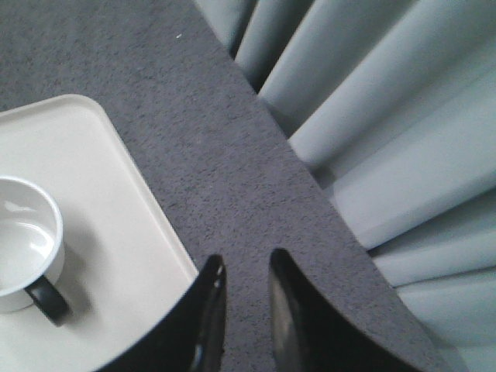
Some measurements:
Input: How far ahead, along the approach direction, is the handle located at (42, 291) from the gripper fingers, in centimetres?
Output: 13.6
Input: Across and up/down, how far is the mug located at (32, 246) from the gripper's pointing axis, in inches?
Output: 7.9 to the left, 4.5 down
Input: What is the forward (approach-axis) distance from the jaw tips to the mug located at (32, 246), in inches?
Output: 8.3
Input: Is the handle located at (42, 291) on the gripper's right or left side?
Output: left
